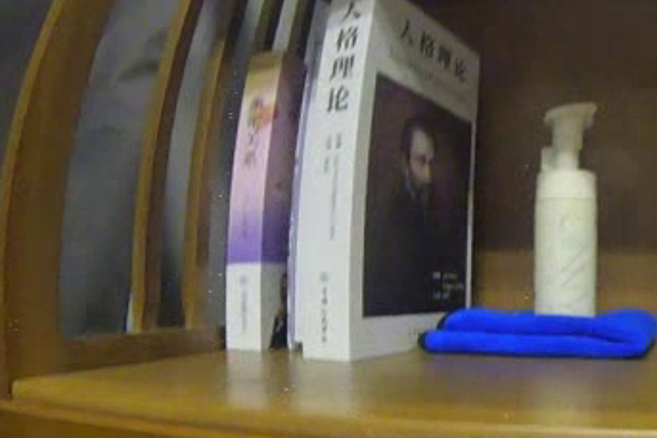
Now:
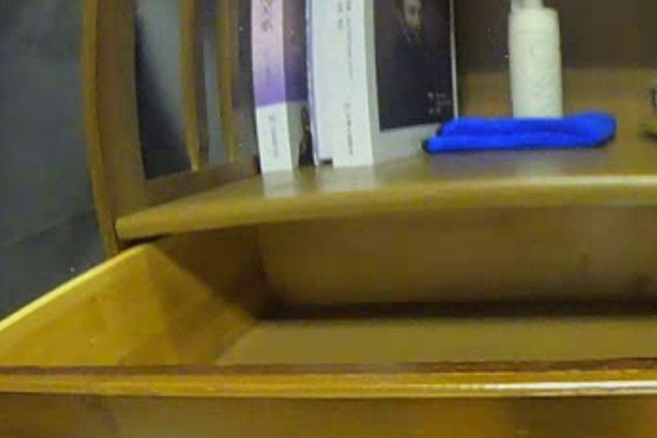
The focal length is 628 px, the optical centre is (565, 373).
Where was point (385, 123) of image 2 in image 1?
[373, 305]
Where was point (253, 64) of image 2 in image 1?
[230, 207]
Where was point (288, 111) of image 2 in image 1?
[263, 275]
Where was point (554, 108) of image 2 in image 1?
[585, 302]
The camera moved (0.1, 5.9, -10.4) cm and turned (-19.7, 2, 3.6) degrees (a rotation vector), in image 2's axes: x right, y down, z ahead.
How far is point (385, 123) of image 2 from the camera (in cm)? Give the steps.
In image 1: (373, 305)
Lens distortion: too large to triangulate
Estimated depth ~ 42.1 cm
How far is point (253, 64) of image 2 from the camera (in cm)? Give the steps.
In image 1: (230, 207)
Lens distortion: too large to triangulate
Estimated depth ~ 40.5 cm
